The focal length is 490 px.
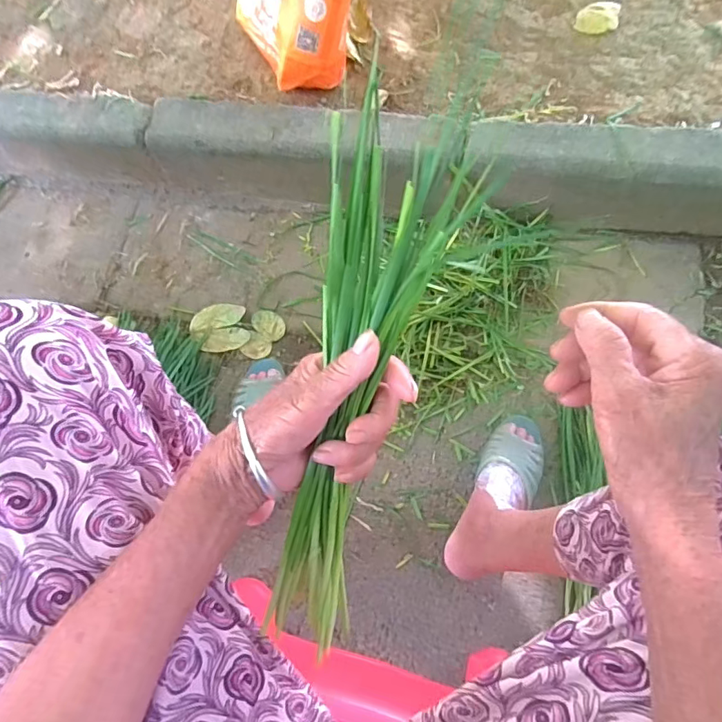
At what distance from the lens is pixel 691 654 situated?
0.22 m

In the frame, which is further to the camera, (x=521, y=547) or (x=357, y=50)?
(x=357, y=50)

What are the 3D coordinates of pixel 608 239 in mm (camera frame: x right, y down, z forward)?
(419, -205, 830)

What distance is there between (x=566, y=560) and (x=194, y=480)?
1.153 feet

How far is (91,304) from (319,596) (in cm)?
69.4

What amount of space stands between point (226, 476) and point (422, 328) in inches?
19.94

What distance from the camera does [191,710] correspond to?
28.1 cm

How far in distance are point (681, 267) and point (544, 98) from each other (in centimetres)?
36.0

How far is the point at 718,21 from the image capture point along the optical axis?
86.2 centimetres

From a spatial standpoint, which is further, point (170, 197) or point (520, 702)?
point (170, 197)

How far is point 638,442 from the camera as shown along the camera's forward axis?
237mm

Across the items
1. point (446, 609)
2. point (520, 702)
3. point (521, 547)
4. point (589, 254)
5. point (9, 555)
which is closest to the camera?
point (9, 555)

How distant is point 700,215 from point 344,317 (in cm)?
76.8

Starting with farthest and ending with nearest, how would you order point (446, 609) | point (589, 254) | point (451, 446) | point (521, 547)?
point (589, 254) > point (451, 446) > point (446, 609) > point (521, 547)

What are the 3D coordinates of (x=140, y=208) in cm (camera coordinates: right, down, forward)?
(-39.6, -27.3, 88.1)

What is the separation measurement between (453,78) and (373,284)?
702 millimetres

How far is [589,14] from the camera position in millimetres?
846

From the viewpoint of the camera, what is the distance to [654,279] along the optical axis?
80.2 cm

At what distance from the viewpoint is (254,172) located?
2.725 ft

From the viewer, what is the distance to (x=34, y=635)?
260 mm

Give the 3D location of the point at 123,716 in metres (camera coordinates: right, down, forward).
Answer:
(-0.115, 0.173, 0.239)

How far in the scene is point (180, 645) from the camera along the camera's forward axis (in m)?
0.29

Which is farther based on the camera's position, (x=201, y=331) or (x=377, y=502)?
(x=201, y=331)
